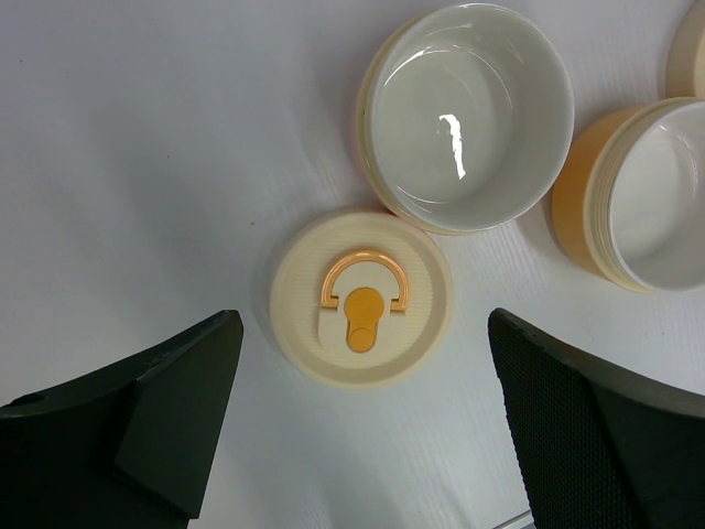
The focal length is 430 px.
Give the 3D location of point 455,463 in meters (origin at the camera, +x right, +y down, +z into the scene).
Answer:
(0.074, 0.150, 0.323)

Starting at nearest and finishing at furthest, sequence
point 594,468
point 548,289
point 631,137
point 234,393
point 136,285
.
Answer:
1. point 594,468
2. point 631,137
3. point 136,285
4. point 234,393
5. point 548,289

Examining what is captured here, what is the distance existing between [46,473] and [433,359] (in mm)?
259

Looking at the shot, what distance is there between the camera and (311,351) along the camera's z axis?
0.266 metres

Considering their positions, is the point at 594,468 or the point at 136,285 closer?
the point at 594,468

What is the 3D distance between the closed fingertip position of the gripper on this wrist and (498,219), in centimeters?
11.5

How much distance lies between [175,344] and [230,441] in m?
0.207

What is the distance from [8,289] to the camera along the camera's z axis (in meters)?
0.242

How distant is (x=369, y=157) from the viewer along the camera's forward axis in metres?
0.213

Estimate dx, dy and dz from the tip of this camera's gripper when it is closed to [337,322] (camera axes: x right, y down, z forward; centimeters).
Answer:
(-1.3, 1.6, 11.5)

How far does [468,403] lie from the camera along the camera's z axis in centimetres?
31.3

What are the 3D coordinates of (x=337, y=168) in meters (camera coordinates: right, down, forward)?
(-0.012, -0.058, 0.258)

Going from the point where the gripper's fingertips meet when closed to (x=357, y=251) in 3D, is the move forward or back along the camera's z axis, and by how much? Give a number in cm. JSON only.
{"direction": "forward", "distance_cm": 10.8}

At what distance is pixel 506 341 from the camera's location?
5.15 inches

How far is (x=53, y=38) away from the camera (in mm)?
219

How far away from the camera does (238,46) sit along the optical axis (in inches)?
9.21

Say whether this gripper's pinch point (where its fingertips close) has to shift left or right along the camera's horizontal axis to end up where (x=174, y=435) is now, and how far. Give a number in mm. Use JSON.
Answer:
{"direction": "left", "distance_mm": 44}

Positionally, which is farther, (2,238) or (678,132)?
(678,132)

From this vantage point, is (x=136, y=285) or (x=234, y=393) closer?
(x=136, y=285)

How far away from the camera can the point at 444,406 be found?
310 mm

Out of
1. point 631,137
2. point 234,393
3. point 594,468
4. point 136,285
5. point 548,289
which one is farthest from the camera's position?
point 548,289

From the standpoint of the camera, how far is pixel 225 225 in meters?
0.255

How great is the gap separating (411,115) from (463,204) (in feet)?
0.197

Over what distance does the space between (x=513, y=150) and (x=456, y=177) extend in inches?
1.40

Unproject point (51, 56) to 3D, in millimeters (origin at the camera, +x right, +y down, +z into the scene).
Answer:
(-159, -108, 220)

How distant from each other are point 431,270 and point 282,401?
132 mm

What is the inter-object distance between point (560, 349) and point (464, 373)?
0.213m
